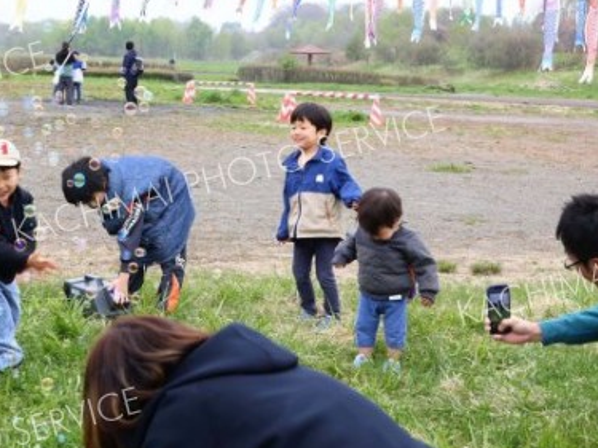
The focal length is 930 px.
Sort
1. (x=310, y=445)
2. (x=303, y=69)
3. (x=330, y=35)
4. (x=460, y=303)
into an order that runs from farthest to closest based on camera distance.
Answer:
1. (x=330, y=35)
2. (x=303, y=69)
3. (x=460, y=303)
4. (x=310, y=445)

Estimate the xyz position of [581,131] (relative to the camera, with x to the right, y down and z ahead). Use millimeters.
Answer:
(5938, -1957, 19963)

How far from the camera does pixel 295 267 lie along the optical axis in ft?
18.3

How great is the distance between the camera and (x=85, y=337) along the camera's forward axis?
15.4 feet

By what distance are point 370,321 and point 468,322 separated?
34.9 inches

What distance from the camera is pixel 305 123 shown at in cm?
550

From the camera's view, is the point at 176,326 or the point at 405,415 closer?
the point at 176,326

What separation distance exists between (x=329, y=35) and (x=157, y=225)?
4721 centimetres

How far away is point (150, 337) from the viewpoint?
2.09 metres

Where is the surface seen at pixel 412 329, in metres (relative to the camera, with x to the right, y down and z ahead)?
(0.62, 0.57, 5.15)

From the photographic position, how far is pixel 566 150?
16.3 metres

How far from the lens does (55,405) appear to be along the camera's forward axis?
3.89m

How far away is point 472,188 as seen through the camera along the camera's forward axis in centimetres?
1180

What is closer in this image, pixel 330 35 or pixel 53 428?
pixel 53 428

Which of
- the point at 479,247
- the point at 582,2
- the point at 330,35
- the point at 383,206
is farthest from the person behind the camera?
the point at 330,35

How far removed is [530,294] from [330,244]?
1.78 metres

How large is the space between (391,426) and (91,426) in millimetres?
702

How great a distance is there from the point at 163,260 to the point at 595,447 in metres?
2.65

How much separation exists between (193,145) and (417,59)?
3400 cm

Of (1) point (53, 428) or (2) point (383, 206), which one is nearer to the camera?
(1) point (53, 428)

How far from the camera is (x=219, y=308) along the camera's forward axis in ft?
17.8

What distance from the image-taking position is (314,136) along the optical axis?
555 centimetres

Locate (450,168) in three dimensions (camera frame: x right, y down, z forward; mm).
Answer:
(2164, -803, 13460)
